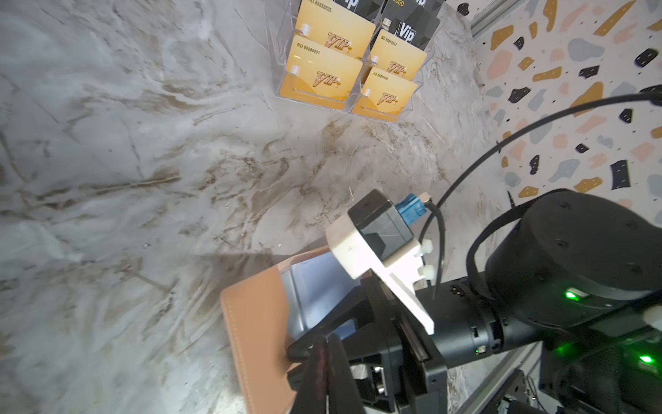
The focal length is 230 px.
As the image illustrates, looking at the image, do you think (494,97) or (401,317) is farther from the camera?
(494,97)

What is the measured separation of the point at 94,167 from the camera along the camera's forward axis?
163 millimetres

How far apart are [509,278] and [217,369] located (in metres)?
0.22

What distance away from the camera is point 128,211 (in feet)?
0.56

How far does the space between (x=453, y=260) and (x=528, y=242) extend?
0.930 feet

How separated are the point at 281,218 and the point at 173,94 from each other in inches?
5.29

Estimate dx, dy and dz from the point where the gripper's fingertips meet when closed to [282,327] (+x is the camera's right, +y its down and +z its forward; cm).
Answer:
(-3.8, 3.9, 11.0)

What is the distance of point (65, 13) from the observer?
0.17 meters

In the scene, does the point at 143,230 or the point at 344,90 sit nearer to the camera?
the point at 143,230

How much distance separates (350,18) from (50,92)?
247mm

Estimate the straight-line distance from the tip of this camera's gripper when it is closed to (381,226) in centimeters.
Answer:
6.9

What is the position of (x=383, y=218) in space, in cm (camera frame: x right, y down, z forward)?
(3.3, 0.1, 13.2)

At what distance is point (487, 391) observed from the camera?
381mm

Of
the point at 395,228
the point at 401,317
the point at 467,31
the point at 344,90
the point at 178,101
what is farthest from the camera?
the point at 467,31

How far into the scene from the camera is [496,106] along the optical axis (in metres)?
0.62

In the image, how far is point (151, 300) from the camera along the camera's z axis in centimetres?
16.9

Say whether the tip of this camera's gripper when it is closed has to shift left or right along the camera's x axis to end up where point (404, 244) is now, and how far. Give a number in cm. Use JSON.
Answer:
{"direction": "right", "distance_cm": 4.7}

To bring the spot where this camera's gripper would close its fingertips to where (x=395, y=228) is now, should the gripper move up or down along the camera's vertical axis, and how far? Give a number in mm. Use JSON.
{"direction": "up", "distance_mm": 45}

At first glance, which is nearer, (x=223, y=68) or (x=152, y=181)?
(x=152, y=181)

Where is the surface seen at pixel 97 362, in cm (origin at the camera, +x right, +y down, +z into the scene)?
(-14.8, 8.7, 15.0)

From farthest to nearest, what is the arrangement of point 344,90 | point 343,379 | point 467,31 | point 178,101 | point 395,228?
point 467,31 > point 344,90 > point 178,101 > point 395,228 > point 343,379

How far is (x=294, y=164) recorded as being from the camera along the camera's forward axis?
0.822 feet

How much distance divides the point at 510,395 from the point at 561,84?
0.62m

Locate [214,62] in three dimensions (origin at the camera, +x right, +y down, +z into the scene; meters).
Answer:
(-0.106, -0.136, 0.220)

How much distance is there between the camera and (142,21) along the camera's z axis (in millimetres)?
193

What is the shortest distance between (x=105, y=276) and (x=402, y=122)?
1.268ft

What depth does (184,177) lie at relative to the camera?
0.630 feet
